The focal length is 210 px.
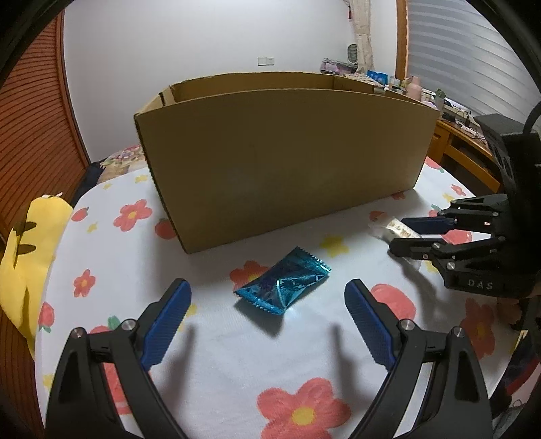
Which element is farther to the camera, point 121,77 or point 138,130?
point 121,77

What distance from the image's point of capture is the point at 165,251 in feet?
0.569

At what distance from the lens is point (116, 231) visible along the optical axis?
19.2 centimetres

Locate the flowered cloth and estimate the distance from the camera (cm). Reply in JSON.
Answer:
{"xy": [210, 355], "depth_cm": 11.2}

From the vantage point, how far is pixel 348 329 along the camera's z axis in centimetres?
12.3

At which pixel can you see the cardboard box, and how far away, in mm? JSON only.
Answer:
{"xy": [284, 159], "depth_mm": 139}

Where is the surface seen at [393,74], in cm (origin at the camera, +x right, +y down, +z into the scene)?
(117.0, -139.7, 129.4)

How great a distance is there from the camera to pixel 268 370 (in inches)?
4.16

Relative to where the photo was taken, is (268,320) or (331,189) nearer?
(268,320)

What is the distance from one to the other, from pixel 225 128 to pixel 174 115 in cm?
3.0

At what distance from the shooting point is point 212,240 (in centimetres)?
17.0

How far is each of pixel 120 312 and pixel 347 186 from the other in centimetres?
23.1

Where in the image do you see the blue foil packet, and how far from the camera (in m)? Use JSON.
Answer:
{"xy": [282, 287], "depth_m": 0.130}

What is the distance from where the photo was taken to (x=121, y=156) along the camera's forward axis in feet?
2.989

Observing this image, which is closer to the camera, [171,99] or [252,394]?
[252,394]

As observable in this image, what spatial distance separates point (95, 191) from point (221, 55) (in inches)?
73.15

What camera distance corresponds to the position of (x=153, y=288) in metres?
0.145

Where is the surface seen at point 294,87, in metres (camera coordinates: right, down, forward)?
(0.046, -0.241, 0.309)

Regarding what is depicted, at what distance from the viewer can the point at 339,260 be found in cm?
16.6

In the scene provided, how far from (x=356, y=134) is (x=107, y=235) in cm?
27.3
